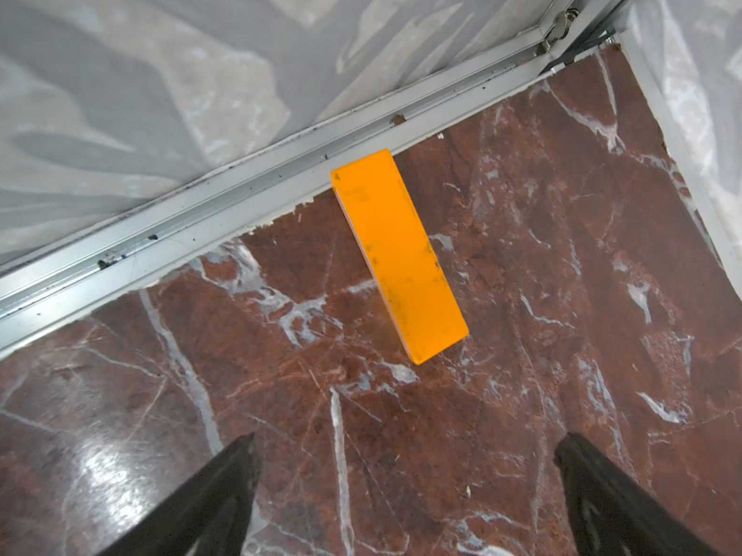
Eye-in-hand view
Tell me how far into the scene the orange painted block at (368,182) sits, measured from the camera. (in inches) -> about 5.5 inches
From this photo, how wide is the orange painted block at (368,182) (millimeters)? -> about 29 millimeters
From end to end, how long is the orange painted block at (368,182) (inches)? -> about 3.4 inches
